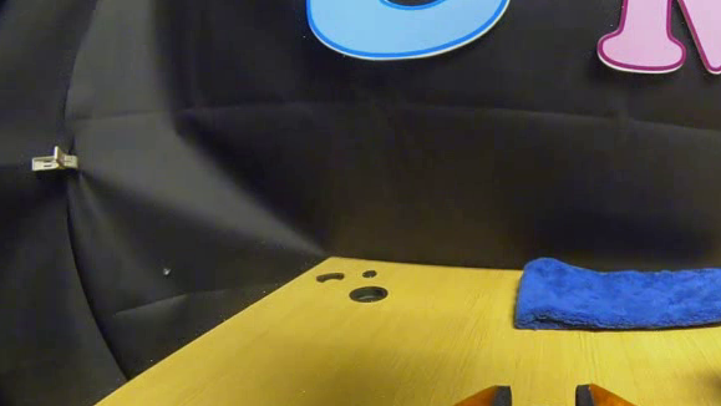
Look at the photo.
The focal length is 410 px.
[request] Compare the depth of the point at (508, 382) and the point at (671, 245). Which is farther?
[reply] My answer is the point at (671, 245).
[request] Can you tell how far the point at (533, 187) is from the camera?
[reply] It's about 470 millimeters away.
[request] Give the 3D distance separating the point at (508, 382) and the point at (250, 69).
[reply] Looks like 567 millimeters.
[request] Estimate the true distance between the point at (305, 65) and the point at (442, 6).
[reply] Just about 207 millimeters.
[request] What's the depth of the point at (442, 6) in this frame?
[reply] Looks like 414 millimeters.
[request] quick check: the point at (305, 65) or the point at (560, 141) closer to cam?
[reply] The point at (560, 141), by the look of it.
